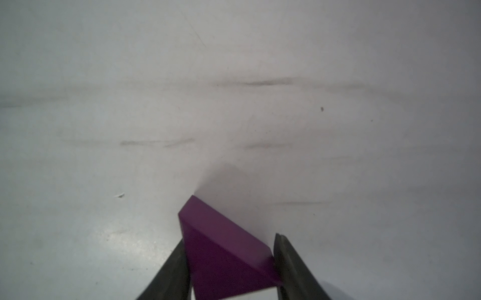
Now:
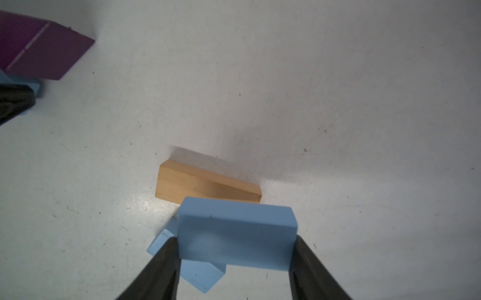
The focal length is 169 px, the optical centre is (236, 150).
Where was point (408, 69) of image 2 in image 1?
out of view
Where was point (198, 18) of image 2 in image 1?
[329, 254]
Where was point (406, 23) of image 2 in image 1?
out of view
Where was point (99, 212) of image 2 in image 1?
out of view
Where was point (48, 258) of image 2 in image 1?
out of view
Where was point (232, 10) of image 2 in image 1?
[364, 256]
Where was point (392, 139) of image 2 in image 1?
out of view
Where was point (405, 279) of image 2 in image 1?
out of view
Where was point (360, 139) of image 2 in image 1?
out of view
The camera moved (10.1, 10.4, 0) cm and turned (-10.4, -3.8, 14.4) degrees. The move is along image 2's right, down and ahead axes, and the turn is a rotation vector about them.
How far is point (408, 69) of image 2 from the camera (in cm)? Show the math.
Match in image 1: out of view, so can't triangulate
Depth ~ 11.3 cm
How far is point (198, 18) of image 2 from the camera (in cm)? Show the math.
Match in image 1: (329, 254)
Lens distortion: small, but non-square pixels can throw off triangulation
Depth ~ 10.9 cm
